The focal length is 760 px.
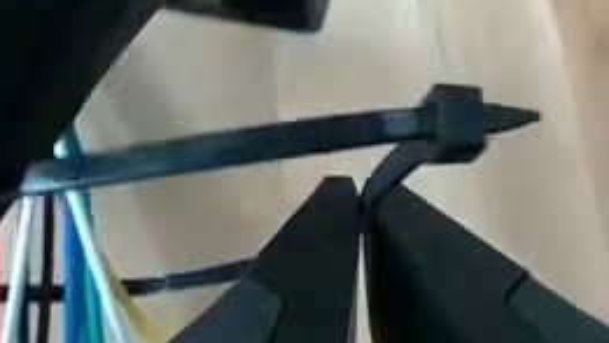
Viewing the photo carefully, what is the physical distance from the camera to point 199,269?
0.612 feet

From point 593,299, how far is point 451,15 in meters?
0.089

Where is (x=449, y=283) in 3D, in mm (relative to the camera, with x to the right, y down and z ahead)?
(14, 10, 74)

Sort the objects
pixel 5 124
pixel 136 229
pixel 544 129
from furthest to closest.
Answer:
pixel 544 129 → pixel 136 229 → pixel 5 124

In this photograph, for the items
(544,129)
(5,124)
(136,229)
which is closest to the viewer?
(5,124)

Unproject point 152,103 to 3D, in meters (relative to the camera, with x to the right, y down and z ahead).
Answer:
(-0.040, -0.018, 0.197)

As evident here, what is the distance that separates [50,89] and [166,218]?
0.331 feet

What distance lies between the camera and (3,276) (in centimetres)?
17.2

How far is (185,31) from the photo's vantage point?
206 millimetres

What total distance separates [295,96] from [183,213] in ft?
0.146

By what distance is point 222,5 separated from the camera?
0.540ft

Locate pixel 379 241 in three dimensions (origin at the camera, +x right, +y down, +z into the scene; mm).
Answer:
(9, 8, 90)

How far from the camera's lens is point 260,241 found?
0.630ft

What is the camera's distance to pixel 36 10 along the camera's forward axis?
0.263 feet

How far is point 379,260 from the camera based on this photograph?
9.0 centimetres

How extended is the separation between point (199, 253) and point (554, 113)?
0.364ft

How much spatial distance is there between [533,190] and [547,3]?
0.064 metres

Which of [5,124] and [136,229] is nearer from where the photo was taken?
[5,124]

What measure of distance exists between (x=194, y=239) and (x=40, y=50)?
108mm

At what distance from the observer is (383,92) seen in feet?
0.699

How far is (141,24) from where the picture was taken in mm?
102

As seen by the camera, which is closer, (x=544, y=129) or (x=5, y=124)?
(x=5, y=124)
